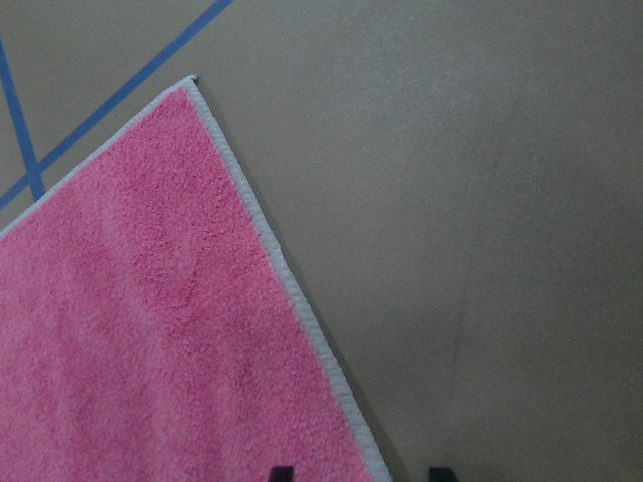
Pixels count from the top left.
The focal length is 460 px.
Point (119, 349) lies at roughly 9 inches from the camera.
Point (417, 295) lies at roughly 7 inches from the camera.
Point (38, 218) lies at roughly 11 inches from the camera.
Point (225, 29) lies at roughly 11 inches from the camera.
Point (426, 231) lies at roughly 7 inches from the camera.
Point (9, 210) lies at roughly 12 inches from the camera.
